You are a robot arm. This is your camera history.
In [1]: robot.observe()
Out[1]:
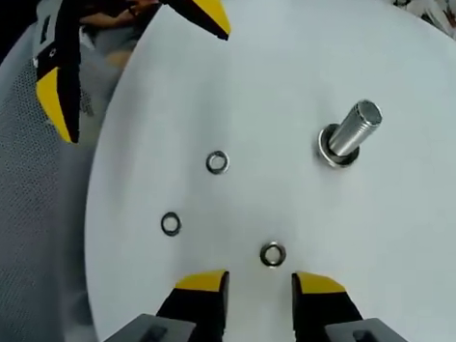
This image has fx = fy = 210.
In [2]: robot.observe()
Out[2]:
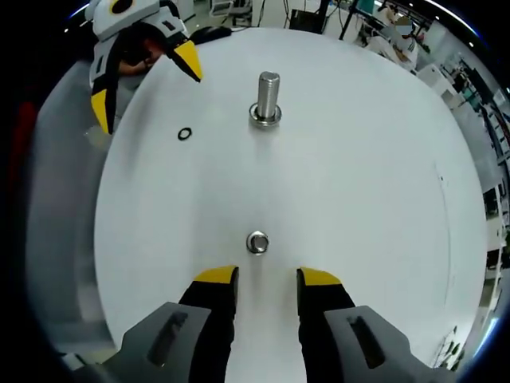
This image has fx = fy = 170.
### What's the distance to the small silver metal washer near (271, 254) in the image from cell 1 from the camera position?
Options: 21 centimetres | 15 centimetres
15 centimetres

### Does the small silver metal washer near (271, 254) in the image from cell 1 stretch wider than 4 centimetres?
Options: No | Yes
No

